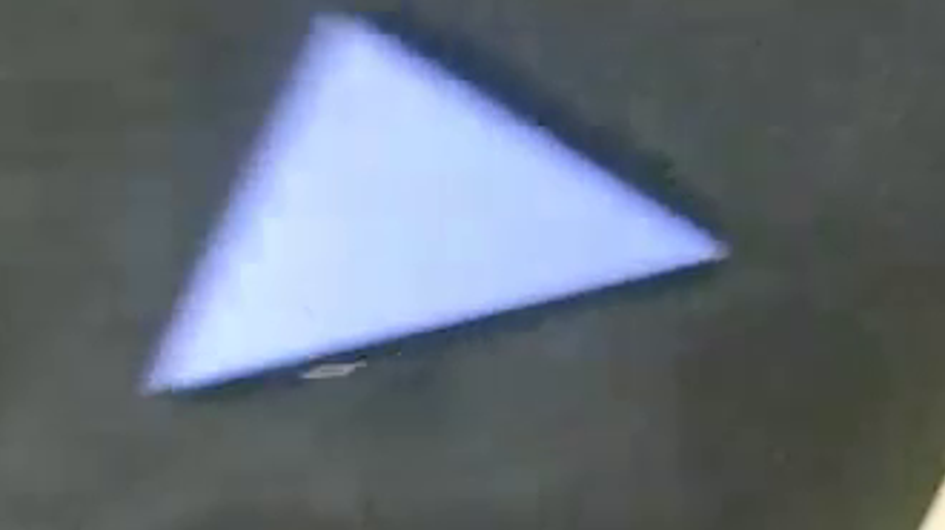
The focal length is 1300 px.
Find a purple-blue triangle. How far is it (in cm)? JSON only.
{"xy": [396, 204], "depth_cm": 12.8}
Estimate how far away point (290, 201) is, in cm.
12.7
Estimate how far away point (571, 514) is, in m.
0.16
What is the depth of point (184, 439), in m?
0.15
